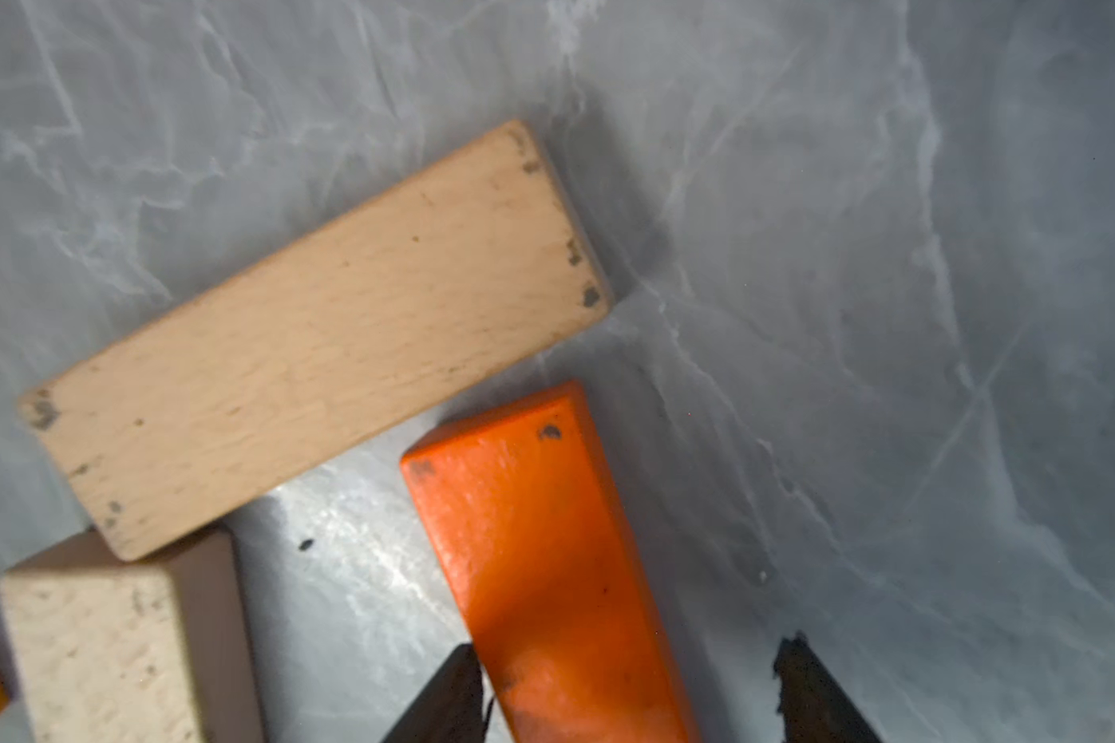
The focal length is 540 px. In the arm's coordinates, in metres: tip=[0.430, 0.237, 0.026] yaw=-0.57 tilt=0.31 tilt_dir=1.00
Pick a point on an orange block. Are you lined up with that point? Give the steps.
Orange block: at (508, 476)
Where the gripper would land: (636, 674)
Error right in the image ≈ -0.020 m
Error up in the image ≈ 0.036 m
Image right, in the arm's axes = (cos(yaw), sin(yaw)) = (cos(-0.57), sin(-0.57)) = (0.842, -0.540)
Image up, in the arm's axes = (-sin(yaw), cos(yaw)) = (0.540, 0.842)
Move = error right × image right + error up × image up = -0.020 × (0.842, -0.540) + 0.036 × (0.540, 0.842) = (0.003, 0.041) m
Goal = tip + move = (0.430, 0.237) + (0.003, 0.041) = (0.433, 0.278) m
Length of the move = √(0.003² + 0.041²) = 0.041 m
Lined up (within 0.02 m)? 0.041 ≥ 0.02, so no
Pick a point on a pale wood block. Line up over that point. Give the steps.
Pale wood block: at (131, 650)
Where the gripper would land: (636, 674)
Error right in the image ≈ -0.087 m
Error up in the image ≈ 0.006 m
Image right, in the arm's axes = (cos(yaw), sin(yaw)) = (cos(-0.57), sin(-0.57)) = (0.842, -0.540)
Image up, in the arm's axes = (-sin(yaw), cos(yaw)) = (0.540, 0.842)
Move = error right × image right + error up × image up = -0.087 × (0.842, -0.540) + 0.006 × (0.540, 0.842) = (-0.070, 0.052) m
Goal = tip + move = (0.430, 0.237) + (-0.070, 0.052) = (0.360, 0.289) m
Length of the move = √((-0.070)² + 0.052²) = 0.087 m
Lined up already (within 0.02 m)? 0.087 ≥ 0.02, so no
